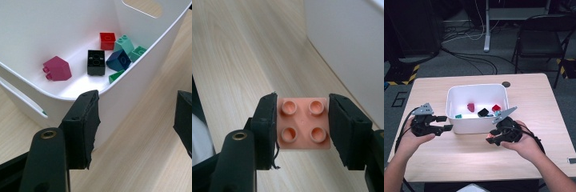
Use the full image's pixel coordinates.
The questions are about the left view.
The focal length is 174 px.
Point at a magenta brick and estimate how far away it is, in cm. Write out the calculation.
Pixel: (57, 68)
Edge pixels: (45, 74), (68, 65)
Size in the image = √((68 - 45)² + (74 - 65)²) = 25 px
Physical size ≈ 4.3 cm
Depth = focal length × physical size / size in the image = 174 × 4.3 / 25 = 29.9 cm
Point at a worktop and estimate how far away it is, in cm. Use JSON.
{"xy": [153, 132], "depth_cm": 27.6}
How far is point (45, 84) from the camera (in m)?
0.299
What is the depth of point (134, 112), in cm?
29.2
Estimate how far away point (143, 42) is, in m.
0.359
